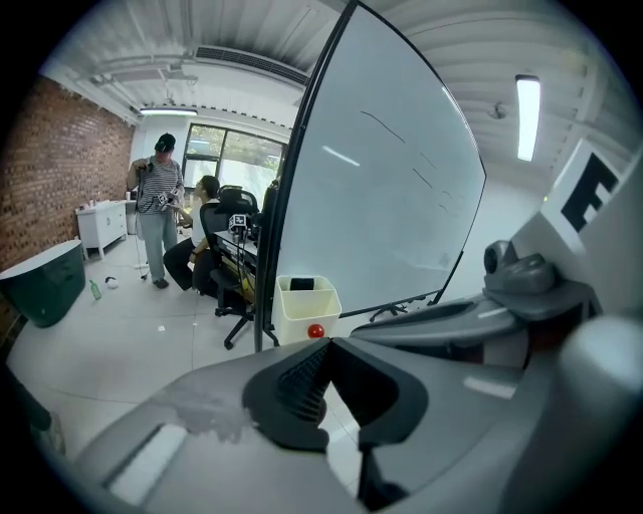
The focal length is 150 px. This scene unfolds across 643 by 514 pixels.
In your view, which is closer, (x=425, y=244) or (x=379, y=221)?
(x=379, y=221)

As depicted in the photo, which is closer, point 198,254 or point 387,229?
point 387,229

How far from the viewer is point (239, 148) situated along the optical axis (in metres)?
3.055

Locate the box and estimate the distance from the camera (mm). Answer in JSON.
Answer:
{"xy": [307, 310], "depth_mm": 312}

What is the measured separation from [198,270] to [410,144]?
5.823 ft

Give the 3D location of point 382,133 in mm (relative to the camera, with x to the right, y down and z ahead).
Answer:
(128, -270, 262)

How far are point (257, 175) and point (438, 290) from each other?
4327mm

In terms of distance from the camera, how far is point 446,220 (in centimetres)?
52.1

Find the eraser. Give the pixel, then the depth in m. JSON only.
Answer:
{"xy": [301, 286], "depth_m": 0.316}

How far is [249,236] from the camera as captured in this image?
966 mm

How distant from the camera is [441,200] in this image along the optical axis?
0.449m

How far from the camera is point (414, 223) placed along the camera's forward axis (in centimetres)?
42.5

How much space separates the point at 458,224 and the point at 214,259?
1.572 meters

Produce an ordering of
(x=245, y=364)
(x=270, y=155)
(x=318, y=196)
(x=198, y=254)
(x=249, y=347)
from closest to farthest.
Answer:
(x=245, y=364)
(x=318, y=196)
(x=249, y=347)
(x=198, y=254)
(x=270, y=155)

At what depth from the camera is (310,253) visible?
31.8 centimetres

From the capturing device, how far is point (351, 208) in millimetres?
312

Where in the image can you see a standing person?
(160,207)

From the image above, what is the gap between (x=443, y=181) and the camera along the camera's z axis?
415 mm

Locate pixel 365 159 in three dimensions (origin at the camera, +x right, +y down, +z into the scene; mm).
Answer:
(87, -202, 275)

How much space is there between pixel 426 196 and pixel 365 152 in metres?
0.274
